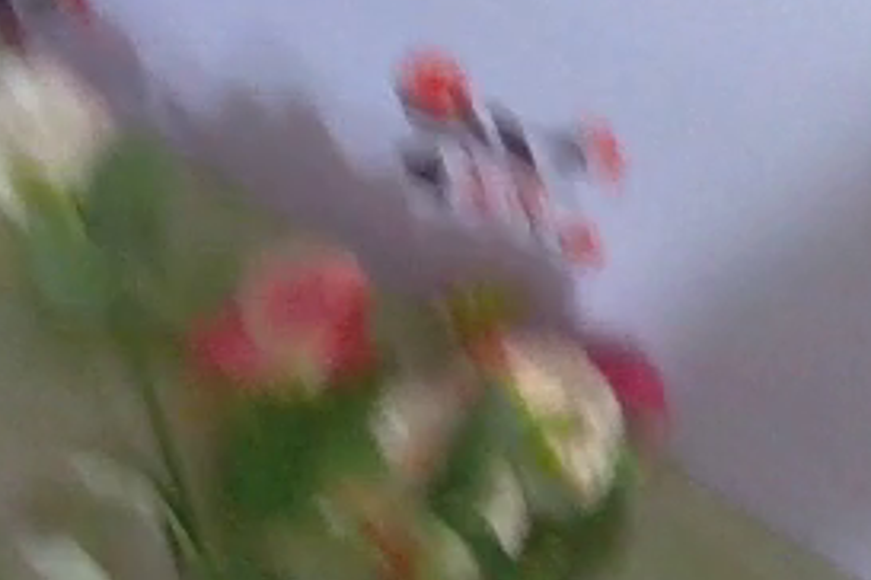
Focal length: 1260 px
The estimated width of the pink flower seen at x=298, y=323 is 6.3 cm.
From the viewpoint of this photo, the pink flower seen at x=298, y=323 is 49.3 cm away.
